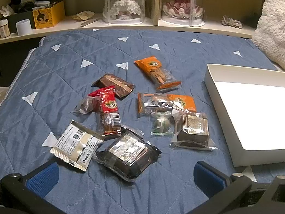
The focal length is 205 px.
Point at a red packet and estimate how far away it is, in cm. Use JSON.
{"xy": [109, 108], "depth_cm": 39.7}
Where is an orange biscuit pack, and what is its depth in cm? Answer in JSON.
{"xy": [157, 74], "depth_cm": 49.1}
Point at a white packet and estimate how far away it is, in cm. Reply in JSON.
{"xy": [76, 145], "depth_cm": 33.1}
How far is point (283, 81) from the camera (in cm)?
49.0
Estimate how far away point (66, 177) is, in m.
0.310
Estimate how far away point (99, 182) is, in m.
0.308
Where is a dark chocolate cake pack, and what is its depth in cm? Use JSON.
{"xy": [127, 155], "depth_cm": 31.7}
